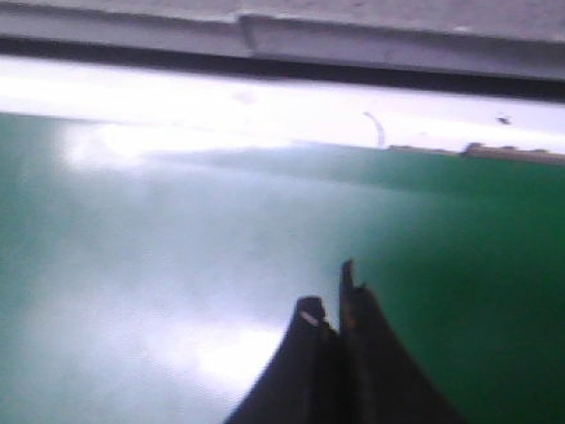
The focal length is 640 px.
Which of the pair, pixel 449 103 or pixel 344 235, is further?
pixel 449 103

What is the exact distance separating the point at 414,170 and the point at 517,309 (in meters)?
0.07

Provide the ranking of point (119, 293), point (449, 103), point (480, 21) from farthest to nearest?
point (449, 103), point (119, 293), point (480, 21)

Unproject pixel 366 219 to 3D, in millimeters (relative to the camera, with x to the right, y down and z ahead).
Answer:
(36, 3, 274)

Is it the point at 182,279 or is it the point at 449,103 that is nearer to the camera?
the point at 182,279

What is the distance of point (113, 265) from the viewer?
0.28 m

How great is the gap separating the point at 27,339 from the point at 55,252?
38mm

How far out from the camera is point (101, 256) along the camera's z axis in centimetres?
28.6

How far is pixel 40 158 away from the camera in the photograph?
29.6cm

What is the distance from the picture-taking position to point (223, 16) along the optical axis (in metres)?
0.28

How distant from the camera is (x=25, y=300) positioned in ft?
0.94

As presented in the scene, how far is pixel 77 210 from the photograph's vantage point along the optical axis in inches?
11.45

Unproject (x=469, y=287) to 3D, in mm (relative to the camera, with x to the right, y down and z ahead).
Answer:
(78, 31, 265)

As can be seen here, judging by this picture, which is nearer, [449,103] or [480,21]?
[480,21]

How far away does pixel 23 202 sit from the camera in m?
0.29

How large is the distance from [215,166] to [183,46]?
2.55 inches

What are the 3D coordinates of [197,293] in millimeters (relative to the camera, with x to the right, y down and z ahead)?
(-36, 35, 279)

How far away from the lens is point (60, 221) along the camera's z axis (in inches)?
11.46

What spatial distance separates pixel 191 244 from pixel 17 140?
0.09 meters

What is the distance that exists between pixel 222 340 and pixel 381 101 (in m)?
0.16

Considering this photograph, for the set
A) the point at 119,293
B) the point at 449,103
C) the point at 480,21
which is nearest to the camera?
the point at 480,21

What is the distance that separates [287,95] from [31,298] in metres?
0.16

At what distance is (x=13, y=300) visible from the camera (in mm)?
289
